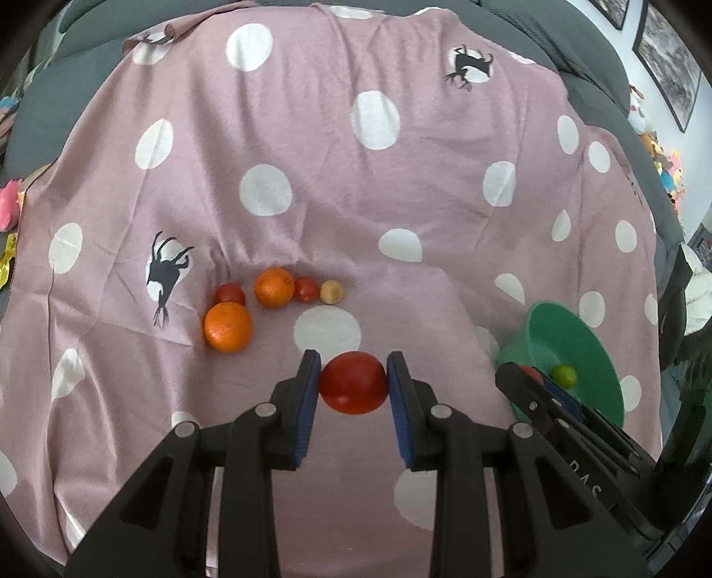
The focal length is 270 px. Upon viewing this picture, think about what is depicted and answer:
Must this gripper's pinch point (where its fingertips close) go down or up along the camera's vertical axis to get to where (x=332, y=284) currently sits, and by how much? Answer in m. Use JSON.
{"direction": "up", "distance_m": 0.042}

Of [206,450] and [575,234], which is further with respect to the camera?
[575,234]

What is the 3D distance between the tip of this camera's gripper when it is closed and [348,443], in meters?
0.112

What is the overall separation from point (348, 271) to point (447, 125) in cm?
22.1

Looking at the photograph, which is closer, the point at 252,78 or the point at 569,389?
the point at 252,78

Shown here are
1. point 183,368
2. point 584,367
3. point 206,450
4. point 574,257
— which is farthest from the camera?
point 574,257

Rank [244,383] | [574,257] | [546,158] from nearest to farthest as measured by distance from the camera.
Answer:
1. [244,383]
2. [546,158]
3. [574,257]

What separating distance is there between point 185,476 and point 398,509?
0.180 meters

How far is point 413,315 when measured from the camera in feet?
1.021

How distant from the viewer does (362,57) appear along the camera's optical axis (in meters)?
0.233

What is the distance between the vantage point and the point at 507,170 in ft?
1.031

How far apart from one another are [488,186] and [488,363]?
240 mm

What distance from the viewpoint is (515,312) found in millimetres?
349

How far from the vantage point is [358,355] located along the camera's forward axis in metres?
0.119

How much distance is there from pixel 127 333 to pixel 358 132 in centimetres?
33.5

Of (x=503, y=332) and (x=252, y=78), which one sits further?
(x=503, y=332)

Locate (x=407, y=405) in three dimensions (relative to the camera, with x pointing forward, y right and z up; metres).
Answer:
(0.082, 0.017, -0.037)

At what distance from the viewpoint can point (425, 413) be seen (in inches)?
3.09

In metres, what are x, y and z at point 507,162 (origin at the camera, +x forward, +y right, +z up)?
(0.308, 0.210, 0.178)

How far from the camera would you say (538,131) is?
283 millimetres

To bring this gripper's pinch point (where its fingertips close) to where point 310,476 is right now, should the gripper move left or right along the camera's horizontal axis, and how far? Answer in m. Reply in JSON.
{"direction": "left", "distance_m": 0.034}

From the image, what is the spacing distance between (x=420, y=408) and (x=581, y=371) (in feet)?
1.199

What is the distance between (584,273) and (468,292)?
0.302 meters

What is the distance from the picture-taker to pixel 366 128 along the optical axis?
280 millimetres

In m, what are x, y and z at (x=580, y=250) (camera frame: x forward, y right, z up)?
(0.391, 0.431, 0.077)

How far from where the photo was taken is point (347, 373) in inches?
4.36

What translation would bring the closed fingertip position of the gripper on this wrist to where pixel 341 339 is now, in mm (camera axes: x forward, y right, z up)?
(139, -15, -14)
